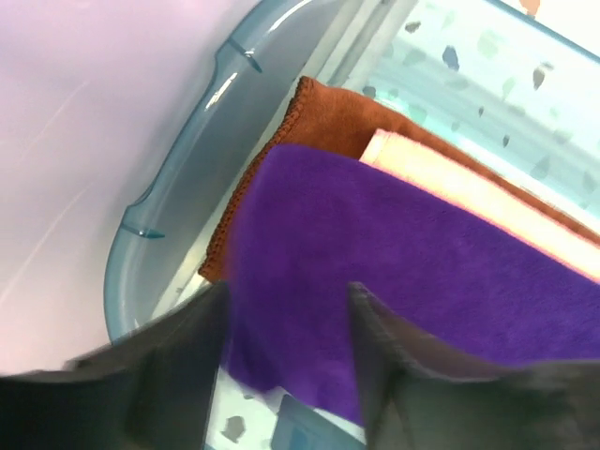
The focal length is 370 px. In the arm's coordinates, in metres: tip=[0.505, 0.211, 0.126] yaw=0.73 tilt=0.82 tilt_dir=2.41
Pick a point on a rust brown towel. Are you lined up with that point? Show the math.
Rust brown towel: at (330, 119)
Spot straight below the gripper: (300, 270)
Error right in the picture: about 0.015 m
Error up in the picture: about 0.086 m
Picture right, in the arm's axes = (cos(yaw), sin(yaw)) = (cos(0.73), sin(0.73)) = (0.745, 0.667)
Picture up, in the arm's axes = (-sin(yaw), cos(yaw)) = (-0.667, 0.745)
Move = error right * picture right + error up * picture up = 0.015 * (0.745, 0.667) + 0.086 * (-0.667, 0.745) = (-0.046, 0.074) m
Target = tip + move = (0.505, 0.211) + (-0.046, 0.074) = (0.459, 0.285) m
Length of the move = sqrt((-0.046)^2 + 0.074^2) = 0.087 m
Lined up (within 0.02 m)? 0.087 >= 0.02, so no
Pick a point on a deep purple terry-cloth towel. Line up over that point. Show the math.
Deep purple terry-cloth towel: at (325, 220)
Spot straight below the gripper: (300, 270)
Error right in the picture: about 0.014 m
Error up in the picture: about 0.028 m
Picture right, in the arm's axes = (cos(yaw), sin(yaw)) = (cos(0.73), sin(0.73)) = (0.745, 0.667)
Picture up, in the arm's axes = (-sin(yaw), cos(yaw)) = (-0.667, 0.745)
Move = error right * picture right + error up * picture up = 0.014 * (0.745, 0.667) + 0.028 * (-0.667, 0.745) = (-0.008, 0.030) m
Target = tip + move = (0.505, 0.211) + (-0.008, 0.030) = (0.497, 0.241) m
Length of the move = sqrt((-0.008)^2 + 0.030^2) = 0.031 m
Lined up before the move (within 0.02 m)? 0.031 >= 0.02, so no
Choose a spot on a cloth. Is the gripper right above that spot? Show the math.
Cloth: at (397, 155)
Spot straight below the gripper: (300, 270)
Error right in the picture: about 0.052 m
Error up in the picture: about 0.063 m
Picture right, in the arm's axes = (cos(yaw), sin(yaw)) = (cos(0.73), sin(0.73)) = (0.745, 0.667)
Picture up, in the arm's axes = (-sin(yaw), cos(yaw)) = (-0.667, 0.745)
Move = error right * picture right + error up * picture up = 0.052 * (0.745, 0.667) + 0.063 * (-0.667, 0.745) = (-0.003, 0.082) m
Target = tip + move = (0.505, 0.211) + (-0.003, 0.082) = (0.502, 0.293) m
Length of the move = sqrt((-0.003)^2 + 0.082^2) = 0.082 m
Lined up (within 0.02 m)? 0.082 >= 0.02, so no
